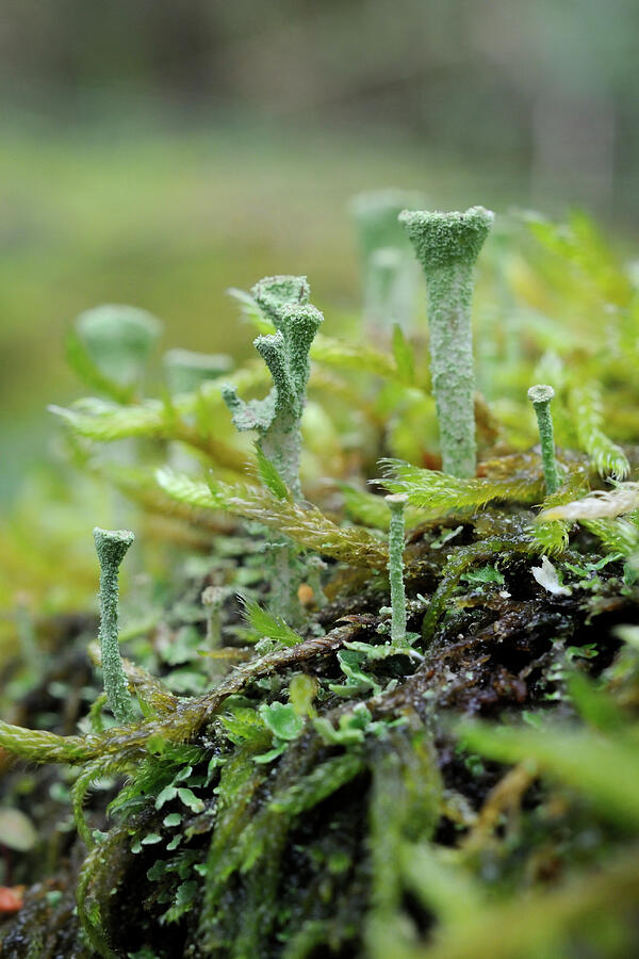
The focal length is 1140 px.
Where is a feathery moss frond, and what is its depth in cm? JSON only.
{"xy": [280, 518], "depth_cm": 6.0}
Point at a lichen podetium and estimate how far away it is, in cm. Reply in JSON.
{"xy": [282, 407], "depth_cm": 5.9}
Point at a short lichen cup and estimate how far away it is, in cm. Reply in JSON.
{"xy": [451, 322], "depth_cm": 6.4}
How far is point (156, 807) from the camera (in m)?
0.057
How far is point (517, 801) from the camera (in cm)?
4.7
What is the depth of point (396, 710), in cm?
5.3
